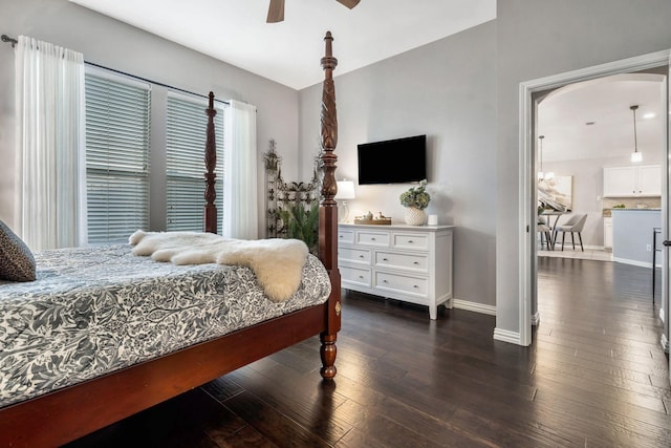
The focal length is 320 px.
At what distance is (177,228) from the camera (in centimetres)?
365

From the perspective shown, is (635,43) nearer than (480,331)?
Yes

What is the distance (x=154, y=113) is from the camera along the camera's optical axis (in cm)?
344

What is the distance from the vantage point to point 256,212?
432 cm

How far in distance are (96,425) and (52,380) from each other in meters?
0.24

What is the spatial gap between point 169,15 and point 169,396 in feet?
11.1

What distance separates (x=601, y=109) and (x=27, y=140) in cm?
764

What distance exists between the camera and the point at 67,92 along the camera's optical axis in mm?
2795

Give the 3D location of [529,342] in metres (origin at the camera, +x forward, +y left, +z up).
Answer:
(2.46, -1.50, -0.91)

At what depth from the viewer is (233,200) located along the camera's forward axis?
4.08 metres

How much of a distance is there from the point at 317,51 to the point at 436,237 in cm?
258

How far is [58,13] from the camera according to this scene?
2834mm

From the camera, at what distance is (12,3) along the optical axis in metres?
2.62

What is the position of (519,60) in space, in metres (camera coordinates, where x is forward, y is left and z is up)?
(2.47, -1.42, 1.26)

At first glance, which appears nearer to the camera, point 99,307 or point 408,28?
point 99,307

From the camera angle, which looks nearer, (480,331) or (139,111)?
(480,331)

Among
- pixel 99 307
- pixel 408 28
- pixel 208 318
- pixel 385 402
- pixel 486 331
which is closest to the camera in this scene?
pixel 99 307

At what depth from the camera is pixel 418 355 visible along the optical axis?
2268mm

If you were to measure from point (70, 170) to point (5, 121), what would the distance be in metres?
0.56

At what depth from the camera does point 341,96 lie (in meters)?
4.43

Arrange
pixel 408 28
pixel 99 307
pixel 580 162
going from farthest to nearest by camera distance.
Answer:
pixel 580 162, pixel 408 28, pixel 99 307

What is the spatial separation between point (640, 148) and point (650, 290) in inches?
228

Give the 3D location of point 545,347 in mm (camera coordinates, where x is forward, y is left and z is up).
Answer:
(2387, -1569, -924)
